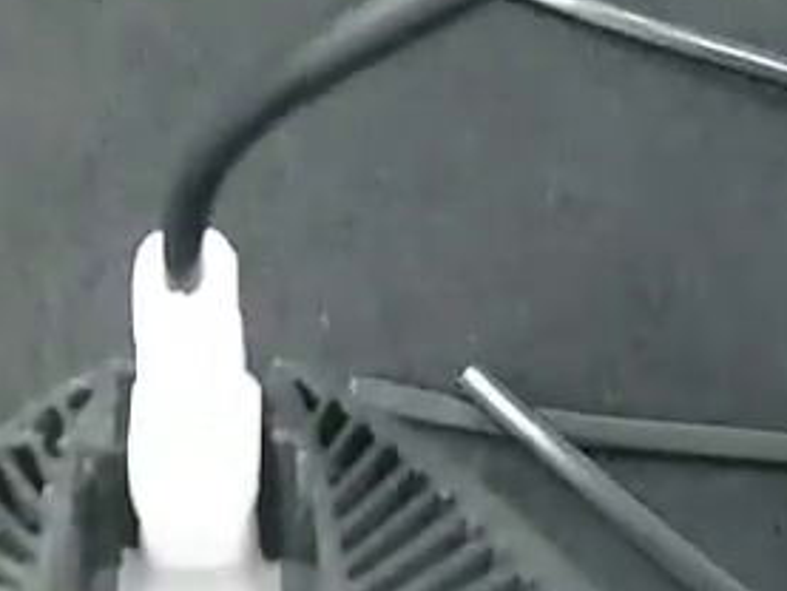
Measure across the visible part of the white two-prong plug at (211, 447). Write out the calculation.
True size ≈ 1.3 cm
Opposite edges: (129, 447), (262, 447)
Size in the image = 262 - 129 = 133 px
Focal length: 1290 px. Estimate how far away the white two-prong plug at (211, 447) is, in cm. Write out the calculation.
Distance = focal length × true size / size in the image = 1290 × 1.3 / 133 = 12.6 cm
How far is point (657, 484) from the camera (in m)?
0.190
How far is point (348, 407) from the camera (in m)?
0.122
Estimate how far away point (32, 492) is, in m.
0.110
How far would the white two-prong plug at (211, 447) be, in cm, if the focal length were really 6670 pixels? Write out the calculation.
Distance = focal length × true size / size in the image = 6670 × 1.3 / 133 = 65.2 cm
